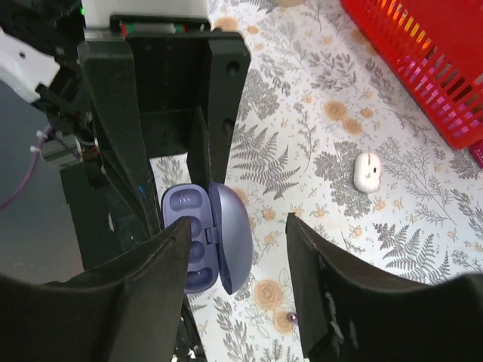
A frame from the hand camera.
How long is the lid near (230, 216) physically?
5.5 centimetres
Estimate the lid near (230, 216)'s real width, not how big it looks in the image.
1.8 centimetres
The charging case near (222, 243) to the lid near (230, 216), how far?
1.5 centimetres
